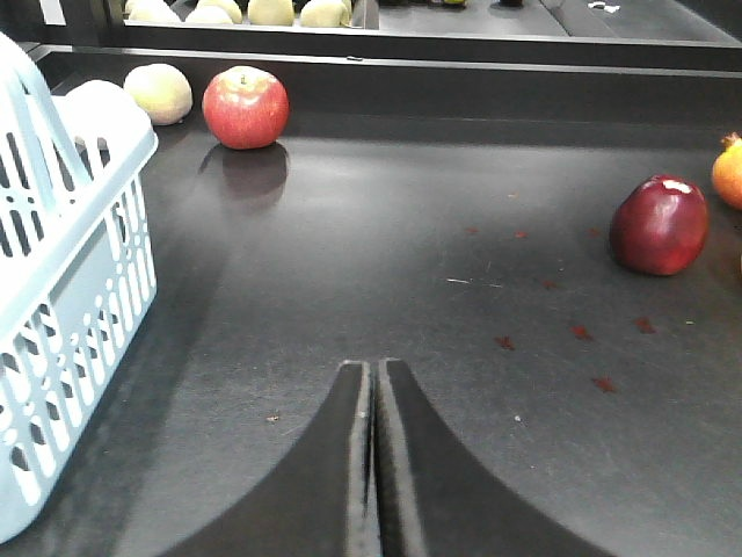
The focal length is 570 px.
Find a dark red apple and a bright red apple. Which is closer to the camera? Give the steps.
Dark red apple: pixel (661, 223), depth ≈ 48.8 cm
Bright red apple: pixel (246, 101), depth ≈ 65.4 cm
Depths: 48.8 < 65.4
Closer: dark red apple
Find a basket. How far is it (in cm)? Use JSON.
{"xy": [78, 284], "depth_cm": 32.3}
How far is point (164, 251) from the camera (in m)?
0.535
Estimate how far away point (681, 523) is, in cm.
33.6
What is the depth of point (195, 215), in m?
0.586
